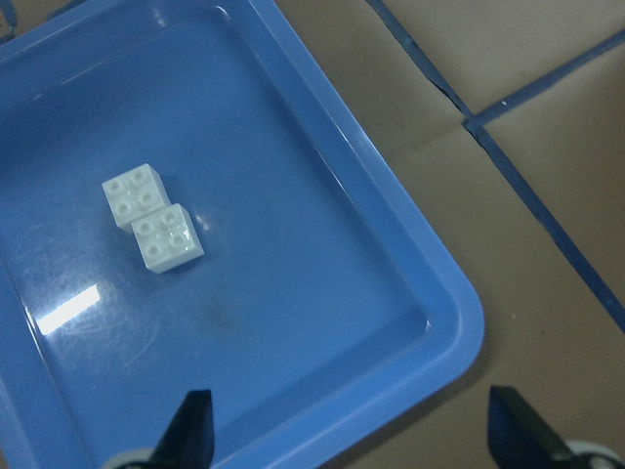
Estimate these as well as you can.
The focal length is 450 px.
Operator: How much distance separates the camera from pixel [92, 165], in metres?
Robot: Roughly 0.312 metres
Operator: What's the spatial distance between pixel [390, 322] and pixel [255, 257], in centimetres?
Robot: Roughly 9.4 centimetres
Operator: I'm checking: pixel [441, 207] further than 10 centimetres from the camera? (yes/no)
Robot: Yes
